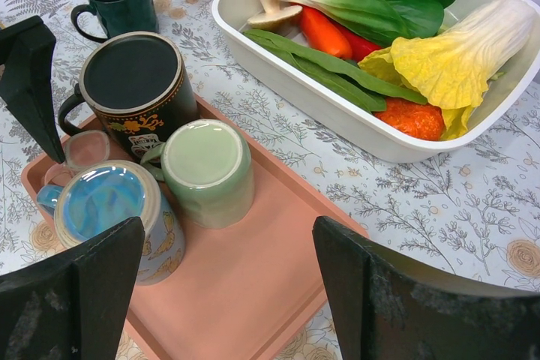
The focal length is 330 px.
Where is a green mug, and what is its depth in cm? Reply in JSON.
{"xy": [126, 15], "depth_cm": 45.1}
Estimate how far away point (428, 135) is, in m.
0.33
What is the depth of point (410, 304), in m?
0.07
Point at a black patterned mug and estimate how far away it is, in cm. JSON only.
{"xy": [134, 89], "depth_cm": 30.1}
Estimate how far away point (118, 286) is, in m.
0.12
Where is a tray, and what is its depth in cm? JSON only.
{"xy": [227, 310], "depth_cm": 31.7}
